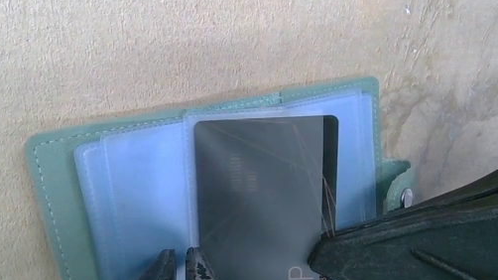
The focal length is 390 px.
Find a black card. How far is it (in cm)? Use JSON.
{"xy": [266, 171], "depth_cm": 14.9}
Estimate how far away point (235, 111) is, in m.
0.154
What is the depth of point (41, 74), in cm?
12.6
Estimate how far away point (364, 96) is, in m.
0.185
